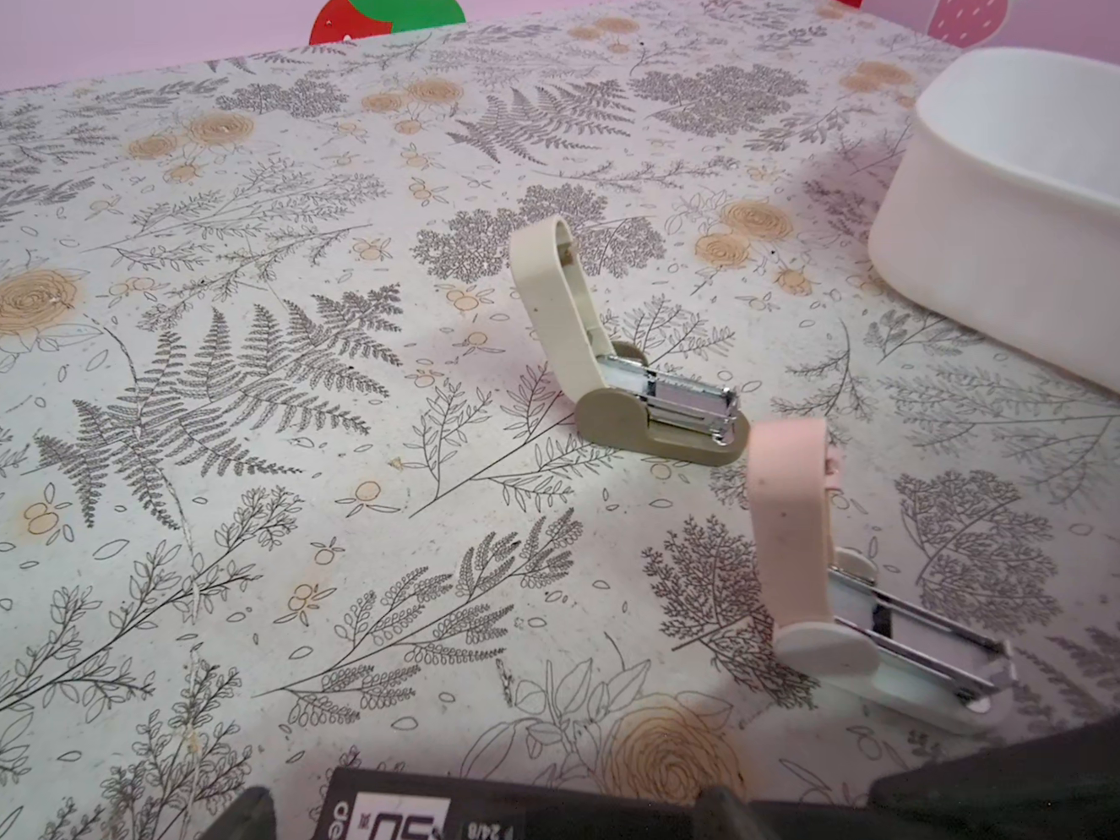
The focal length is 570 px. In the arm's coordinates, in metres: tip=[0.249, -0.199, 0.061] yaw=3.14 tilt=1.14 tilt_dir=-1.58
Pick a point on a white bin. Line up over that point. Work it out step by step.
White bin: pixel (1100, 215)
Going straight down, the gripper lands at: (484, 838)
Offset right in the image ≈ 0.227 m
Offset up in the image ≈ 0.181 m
Image right, in the arm's axes = (cos(yaw), sin(yaw)) = (cos(3.14), sin(3.14)) = (-1.000, 0.002)
Image up, in the arm's axes = (-sin(yaw), cos(yaw)) = (-0.002, -1.000)
Move = offset right * image right + offset up * image up = 0.227 * (-1.000, 0.002) + 0.181 * (-0.002, -1.000) = (-0.227, -0.181) m
Target = tip + move = (0.249, -0.199) + (-0.227, -0.181) = (0.022, -0.380) m
Distance to move = sqrt((-0.227)^2 + (-0.181)^2) = 0.290 m
Lined up already (within 0.02 m)? 0.290 >= 0.02, so no
